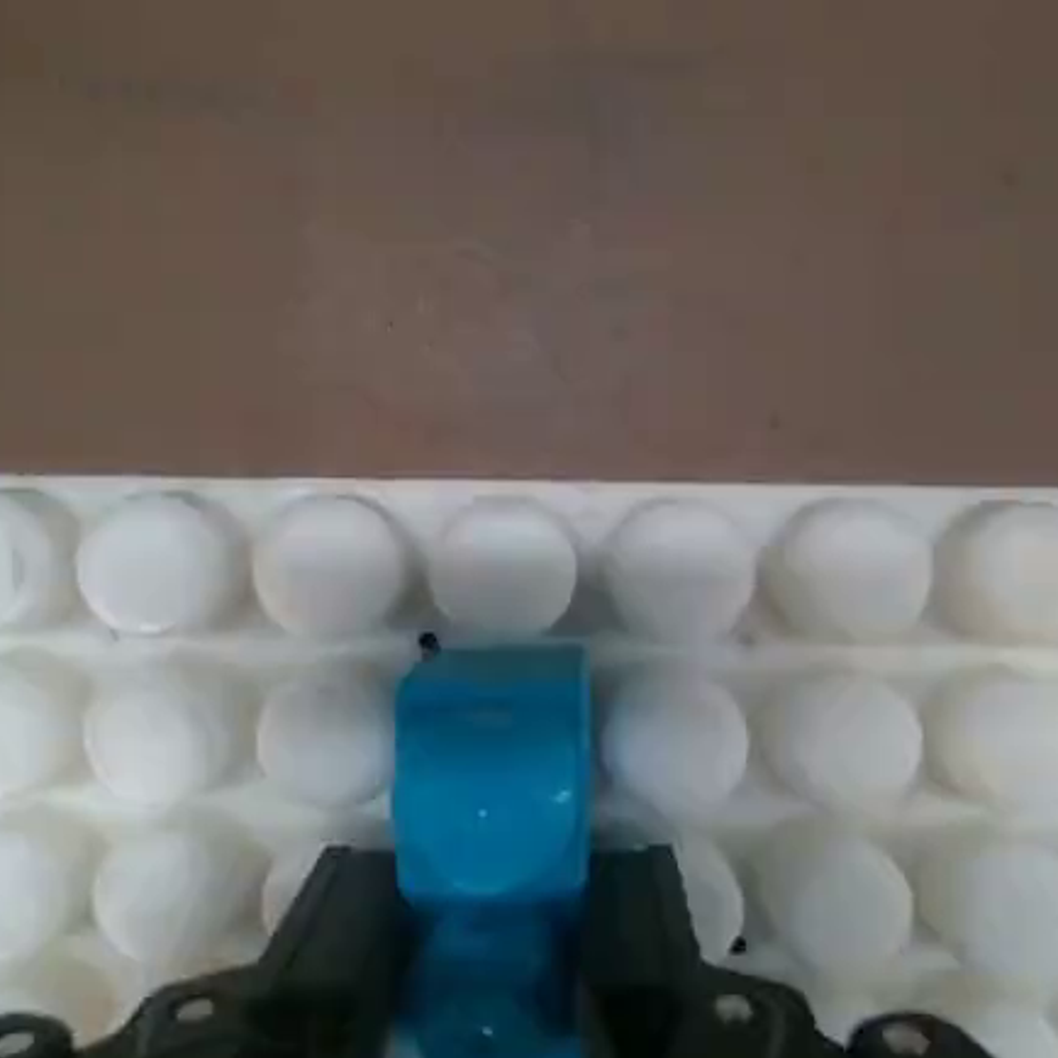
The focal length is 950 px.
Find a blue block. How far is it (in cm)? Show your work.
Position in the image: (491, 808)
Endpoints: (411, 907), (581, 906)
Size in pixels = √((581 − 411)² + (907 − 906)²) = 170 px
Real size ≈ 2.3 cm
Depth = focal length × real size / size in pixels = 950 × 2.3 / 170 = 12.9 cm
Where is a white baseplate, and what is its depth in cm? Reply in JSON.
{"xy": [942, 734], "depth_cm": 17.4}
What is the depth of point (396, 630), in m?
0.178
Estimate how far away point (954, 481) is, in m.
0.202
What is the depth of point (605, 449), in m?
0.201
